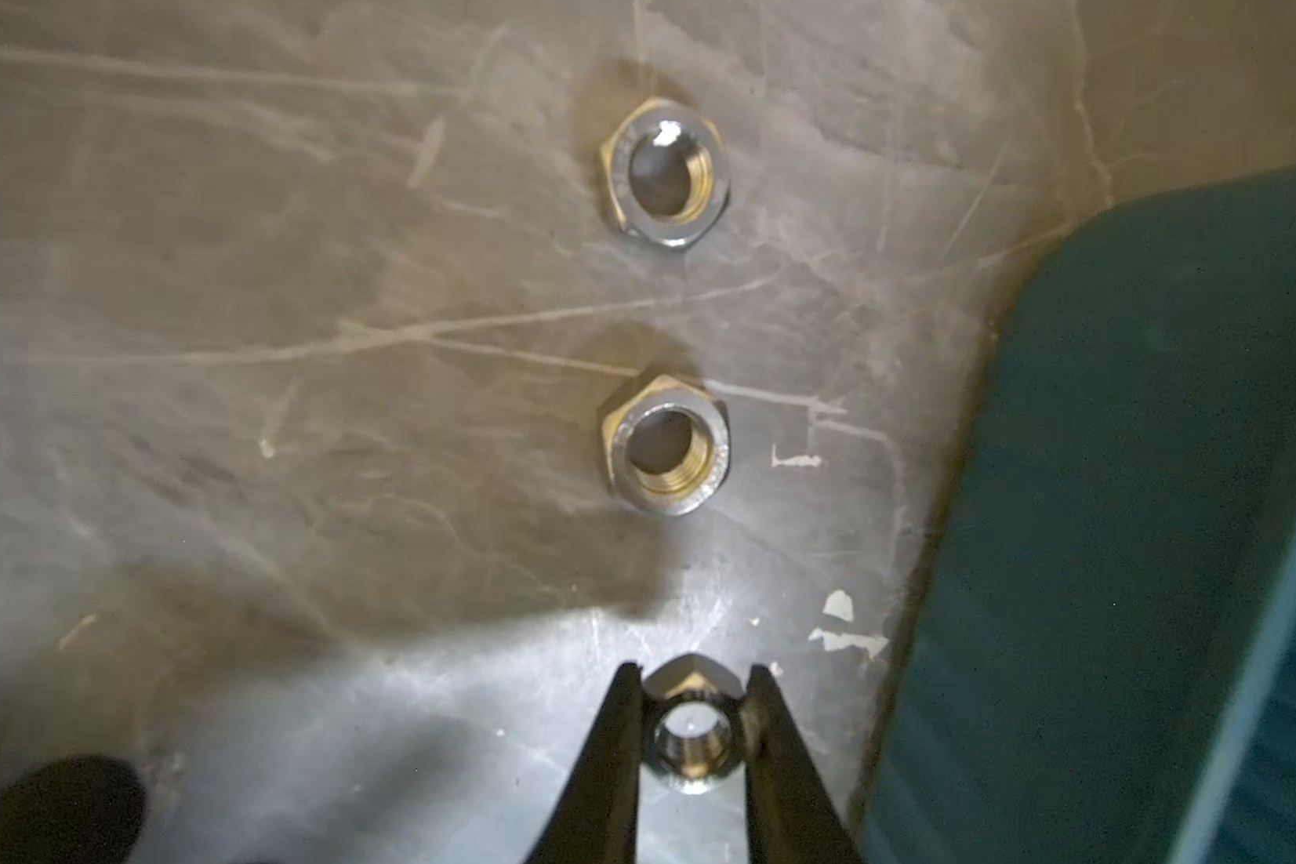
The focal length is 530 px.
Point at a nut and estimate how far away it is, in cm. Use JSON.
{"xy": [662, 125], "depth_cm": 8.7}
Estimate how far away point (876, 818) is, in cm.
13.2
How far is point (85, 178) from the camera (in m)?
0.075
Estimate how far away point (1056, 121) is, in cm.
12.2
